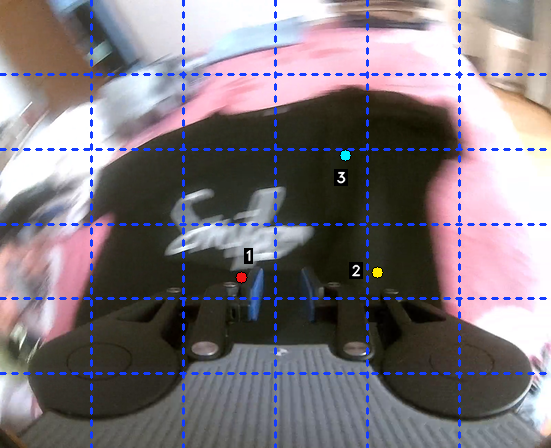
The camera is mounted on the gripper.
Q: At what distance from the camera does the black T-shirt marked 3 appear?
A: 28.5 cm
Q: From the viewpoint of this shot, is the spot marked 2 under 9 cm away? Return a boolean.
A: false
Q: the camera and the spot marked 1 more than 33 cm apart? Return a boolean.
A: false
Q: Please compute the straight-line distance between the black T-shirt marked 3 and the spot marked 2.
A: 14.3 cm
